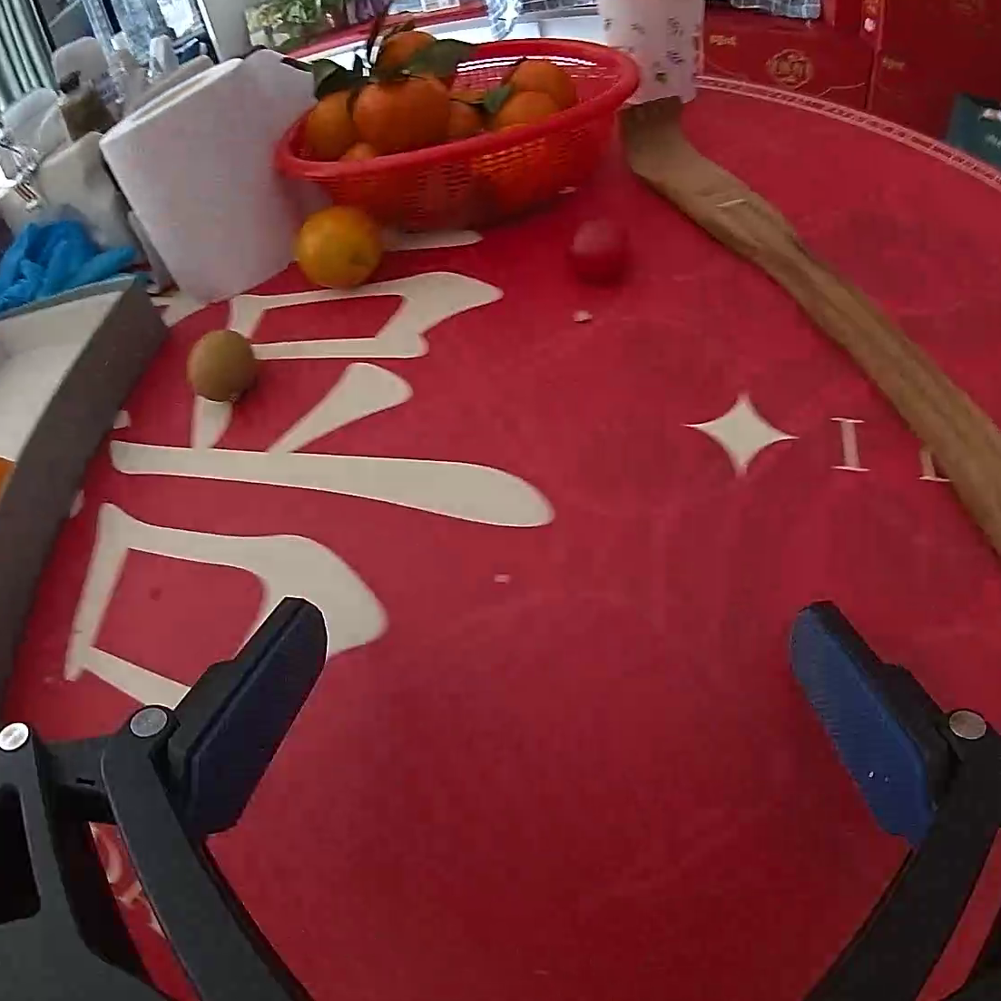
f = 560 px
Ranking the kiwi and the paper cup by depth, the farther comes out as the paper cup.
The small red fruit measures twenty millimetres across.
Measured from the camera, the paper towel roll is one hundred eighty-five millimetres away.
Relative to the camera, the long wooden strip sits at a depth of one hundred thirty-eight millimetres.
